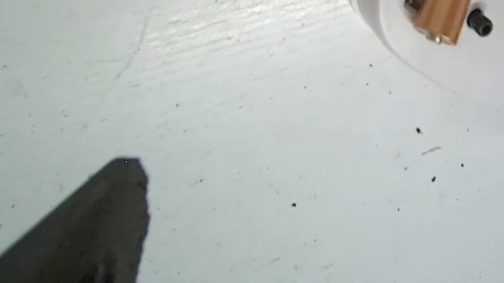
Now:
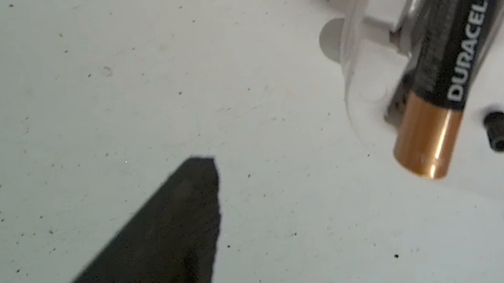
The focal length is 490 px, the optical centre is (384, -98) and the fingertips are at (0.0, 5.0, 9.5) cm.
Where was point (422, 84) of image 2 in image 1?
out of view
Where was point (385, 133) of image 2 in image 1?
[404, 15]
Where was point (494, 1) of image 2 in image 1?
out of view
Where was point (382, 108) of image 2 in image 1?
out of view
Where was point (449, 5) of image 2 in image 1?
out of view
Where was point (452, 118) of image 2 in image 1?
out of view
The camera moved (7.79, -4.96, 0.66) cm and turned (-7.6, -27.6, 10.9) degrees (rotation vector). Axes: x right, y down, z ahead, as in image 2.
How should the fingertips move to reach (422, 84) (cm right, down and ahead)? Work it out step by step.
Same point in image 1: out of view, so can't triangulate
Estimated depth ≈ 11.6 cm
Right of the camera ≈ 0.9 cm
Down from the camera ≈ 4.0 cm
Offset = (right, down, depth) − fingertips = (0.9, 4.0, 11.6) − (0.0, 5.0, 9.5) = (0.9, -1.0, 2.1) cm
If I closed now, would that point be between the fingertips? no
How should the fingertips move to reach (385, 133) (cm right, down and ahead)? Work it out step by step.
Same point in image 1: (404, 15)
Lens distortion: small
Without the rotation = (404, 15) rotated by (7.6, 27.6, -10.9) degrees = (681, -72)
Shift in x = 681 − 385 = 296 px
Pixels from centre = 681 − 384 = 297 px
Depth = (focal length × move right − pixels from centre × move ahead) ÷ shift = (490 × 7.79 − 297 × 0.66) ÷ 296 = (3817.1 − 196.02) ÷ 296 = 3621.08 ÷ 296 = 12.2 cm
Right of the camera ≈ 0.0 cm
Down from the camera ≈ 5.4 cm
Offset = (right, down, depth) − fingertips = (0.0, 5.4, 12.2) − (0.0, 5.0, 9.5) = (0.0, 0.4, 2.7) cm
If I closed now, would that point be between the fingertips? no
